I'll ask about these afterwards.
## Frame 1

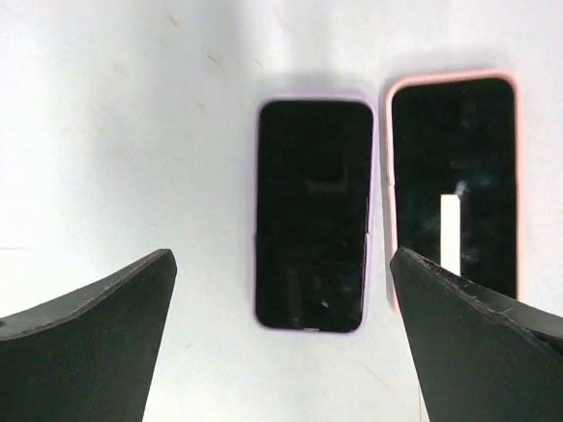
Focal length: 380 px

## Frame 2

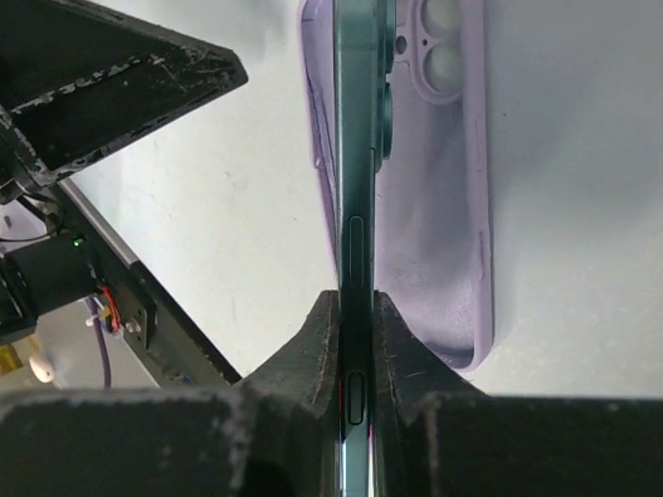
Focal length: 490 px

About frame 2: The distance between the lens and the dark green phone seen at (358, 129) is 0.091 meters.
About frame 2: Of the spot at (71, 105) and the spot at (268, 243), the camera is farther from the spot at (268, 243).
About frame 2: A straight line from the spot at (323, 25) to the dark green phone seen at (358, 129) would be 0.128 meters long.
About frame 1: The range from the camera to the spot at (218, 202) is 0.261 meters.
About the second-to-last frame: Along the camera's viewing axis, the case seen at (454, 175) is 0.233 meters out.
